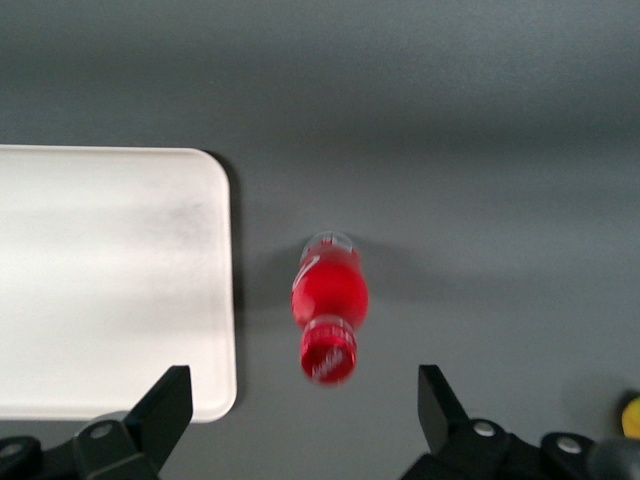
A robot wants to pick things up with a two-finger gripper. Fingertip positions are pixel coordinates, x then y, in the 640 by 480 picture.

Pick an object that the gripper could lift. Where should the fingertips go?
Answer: [[283, 332], [372, 328]]

